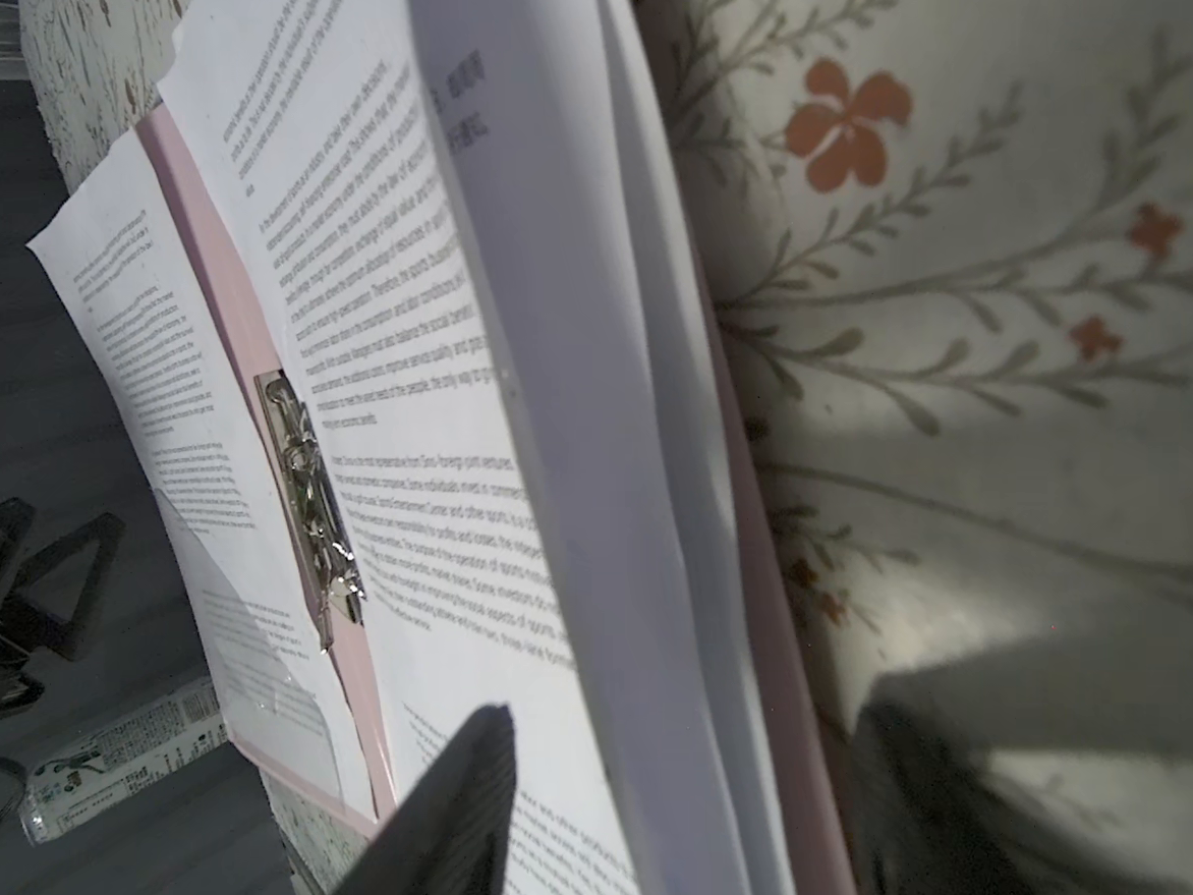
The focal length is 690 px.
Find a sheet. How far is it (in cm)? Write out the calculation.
Pixel: (108, 252)
Edges: (83, 187), (327, 796)
Span in the image = √((327 - 83)² + (796 - 187)²) = 656 px
Real span ≈ 31.0 cm
Distance from the camera = focal length × real span / span in the image = 690 × 31.0 / 656 = 32.6 cm
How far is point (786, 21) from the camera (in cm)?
7.8
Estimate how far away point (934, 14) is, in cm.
6.7
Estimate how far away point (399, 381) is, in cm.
15.0
